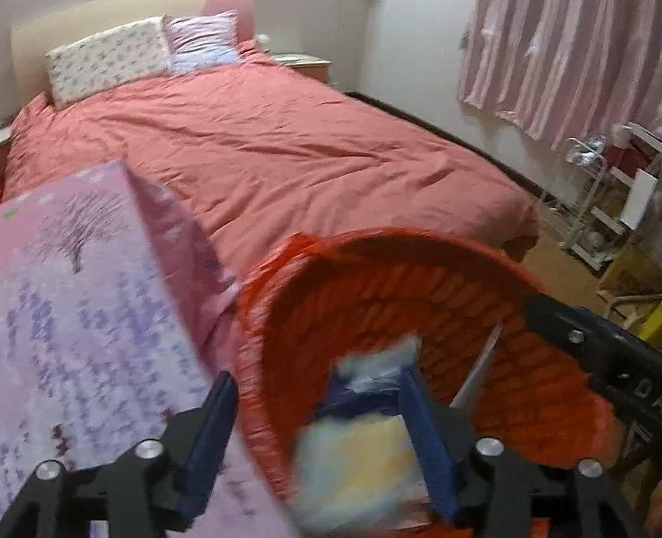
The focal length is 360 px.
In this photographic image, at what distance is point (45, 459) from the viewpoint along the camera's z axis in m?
0.122

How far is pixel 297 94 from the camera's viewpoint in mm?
1393

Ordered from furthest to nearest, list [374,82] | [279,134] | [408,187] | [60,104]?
[374,82], [60,104], [279,134], [408,187]

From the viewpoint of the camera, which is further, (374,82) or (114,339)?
(374,82)

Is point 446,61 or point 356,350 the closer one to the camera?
point 356,350

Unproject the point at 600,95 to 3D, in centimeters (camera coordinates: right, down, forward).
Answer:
(144.5, -96.2, 136.0)

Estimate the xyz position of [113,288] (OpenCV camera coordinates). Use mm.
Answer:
(-149, 11, 214)

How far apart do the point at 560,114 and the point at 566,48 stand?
1.349 feet

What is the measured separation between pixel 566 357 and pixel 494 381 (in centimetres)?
9.8

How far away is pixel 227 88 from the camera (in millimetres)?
1435

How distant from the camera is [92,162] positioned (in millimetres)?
871

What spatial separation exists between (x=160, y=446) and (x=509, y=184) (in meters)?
1.142

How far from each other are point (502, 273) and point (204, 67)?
1.945m

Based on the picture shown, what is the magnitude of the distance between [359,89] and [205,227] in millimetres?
2705

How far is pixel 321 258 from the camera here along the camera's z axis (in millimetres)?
273

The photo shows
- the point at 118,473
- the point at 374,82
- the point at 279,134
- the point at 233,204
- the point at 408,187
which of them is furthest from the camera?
the point at 374,82

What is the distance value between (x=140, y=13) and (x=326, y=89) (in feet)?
3.922

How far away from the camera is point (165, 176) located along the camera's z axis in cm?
82.3

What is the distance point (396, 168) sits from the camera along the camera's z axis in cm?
93.8

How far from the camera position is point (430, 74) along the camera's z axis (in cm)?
230.5

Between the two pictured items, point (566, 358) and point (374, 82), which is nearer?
point (566, 358)

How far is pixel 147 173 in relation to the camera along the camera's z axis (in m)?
0.832

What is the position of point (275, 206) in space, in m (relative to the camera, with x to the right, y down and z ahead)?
(-0.116, -0.131, 0.737)
